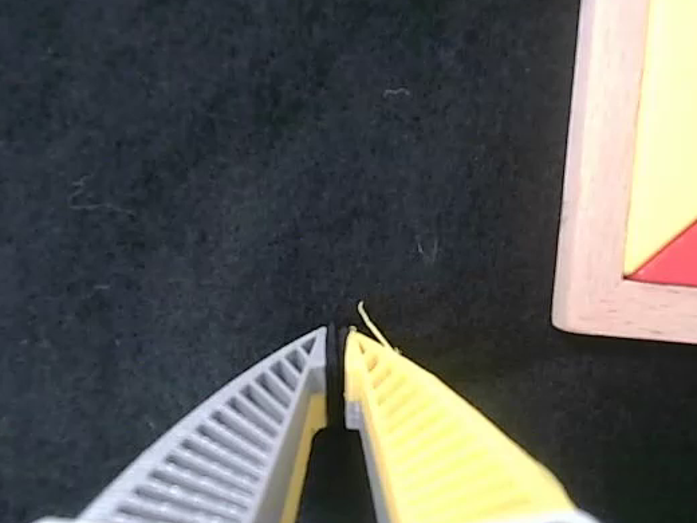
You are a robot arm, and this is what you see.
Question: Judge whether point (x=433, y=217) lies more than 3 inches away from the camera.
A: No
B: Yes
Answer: B

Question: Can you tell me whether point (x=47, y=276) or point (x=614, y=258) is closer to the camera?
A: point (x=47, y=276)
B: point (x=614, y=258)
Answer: B

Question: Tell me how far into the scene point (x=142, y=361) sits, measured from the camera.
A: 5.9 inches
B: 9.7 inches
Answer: A

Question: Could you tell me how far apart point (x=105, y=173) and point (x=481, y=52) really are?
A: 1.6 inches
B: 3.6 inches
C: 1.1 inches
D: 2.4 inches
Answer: B

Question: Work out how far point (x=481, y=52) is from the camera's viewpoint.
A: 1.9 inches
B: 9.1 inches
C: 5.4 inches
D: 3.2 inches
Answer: C

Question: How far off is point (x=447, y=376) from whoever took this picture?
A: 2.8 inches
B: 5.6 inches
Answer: B

